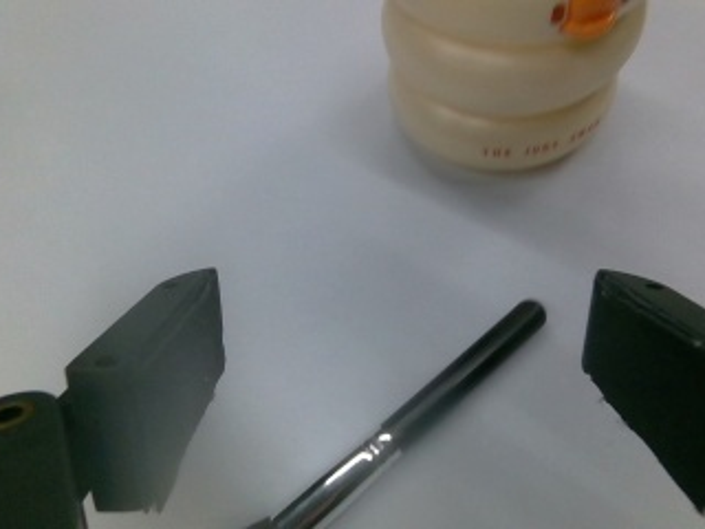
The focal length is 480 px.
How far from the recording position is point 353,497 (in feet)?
0.511

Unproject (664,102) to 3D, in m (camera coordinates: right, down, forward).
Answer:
(0.150, -0.078, 0.225)

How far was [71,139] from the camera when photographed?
27.1 centimetres

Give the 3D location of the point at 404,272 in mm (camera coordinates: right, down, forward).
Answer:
(22, 3, 200)

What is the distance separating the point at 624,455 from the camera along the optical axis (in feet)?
0.509

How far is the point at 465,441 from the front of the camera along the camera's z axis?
0.539 ft

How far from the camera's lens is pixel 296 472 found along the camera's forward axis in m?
0.167

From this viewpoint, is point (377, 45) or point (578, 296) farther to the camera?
point (377, 45)

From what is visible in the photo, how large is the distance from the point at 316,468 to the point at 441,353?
61 mm

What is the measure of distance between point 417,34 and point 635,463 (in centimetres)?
16.7

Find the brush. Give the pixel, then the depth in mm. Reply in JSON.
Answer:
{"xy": [424, 411], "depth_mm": 163}

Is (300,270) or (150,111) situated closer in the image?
(300,270)

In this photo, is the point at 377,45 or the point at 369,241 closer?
the point at 369,241

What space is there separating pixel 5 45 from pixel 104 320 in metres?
0.248

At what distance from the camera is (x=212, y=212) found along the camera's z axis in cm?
23.0

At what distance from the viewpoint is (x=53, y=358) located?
0.669 ft

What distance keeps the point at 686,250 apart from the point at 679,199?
25 millimetres

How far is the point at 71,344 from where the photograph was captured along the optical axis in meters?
0.206
